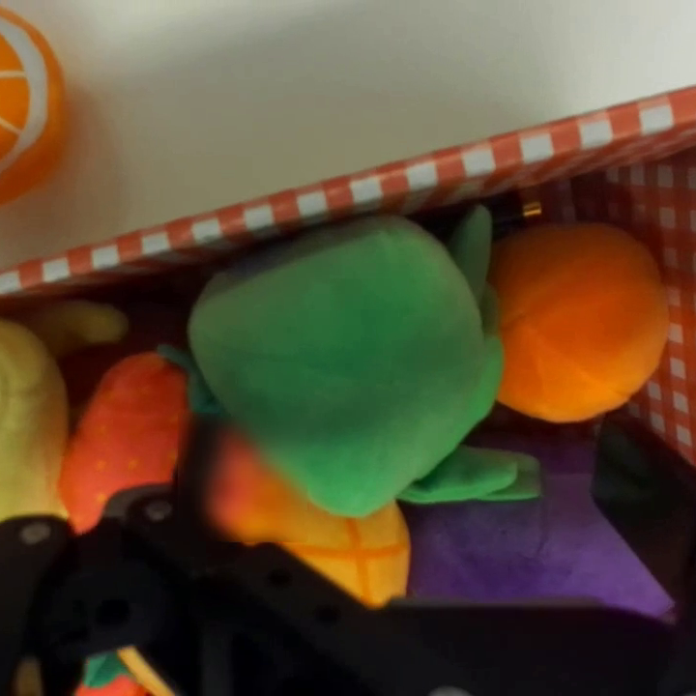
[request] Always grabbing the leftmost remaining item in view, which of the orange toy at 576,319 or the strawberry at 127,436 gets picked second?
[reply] The orange toy.
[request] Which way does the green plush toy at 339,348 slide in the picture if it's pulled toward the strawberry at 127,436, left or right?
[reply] Left.
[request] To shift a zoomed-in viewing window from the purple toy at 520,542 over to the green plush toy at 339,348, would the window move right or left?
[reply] Left.
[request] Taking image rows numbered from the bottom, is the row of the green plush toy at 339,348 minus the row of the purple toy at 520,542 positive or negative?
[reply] Positive.
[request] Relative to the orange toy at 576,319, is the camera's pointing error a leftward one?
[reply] Yes.
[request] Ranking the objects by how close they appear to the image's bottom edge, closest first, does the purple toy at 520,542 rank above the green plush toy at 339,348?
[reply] Yes.
